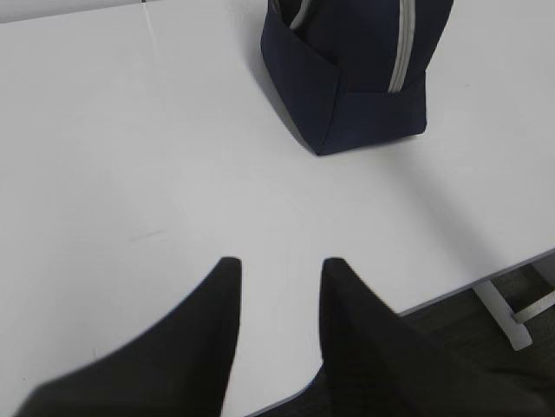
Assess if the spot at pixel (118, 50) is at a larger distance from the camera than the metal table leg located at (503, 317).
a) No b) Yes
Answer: a)
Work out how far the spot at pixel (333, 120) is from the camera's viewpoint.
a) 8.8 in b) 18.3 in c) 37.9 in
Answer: b)
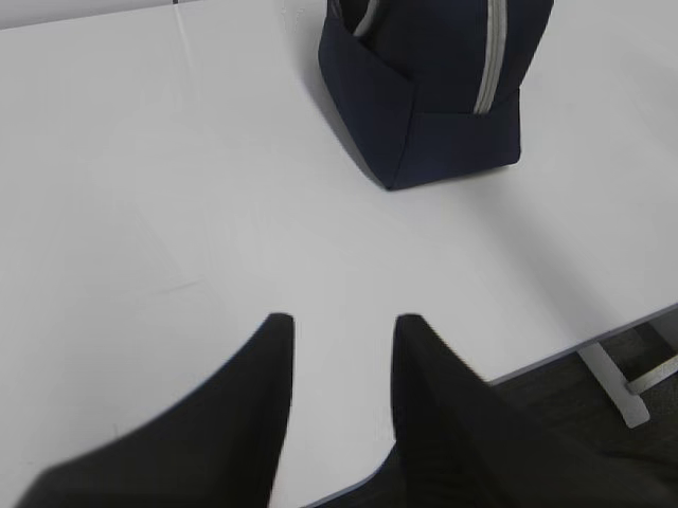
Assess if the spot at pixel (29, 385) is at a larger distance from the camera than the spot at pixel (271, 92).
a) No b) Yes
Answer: a)
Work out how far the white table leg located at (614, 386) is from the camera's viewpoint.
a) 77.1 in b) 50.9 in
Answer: b)
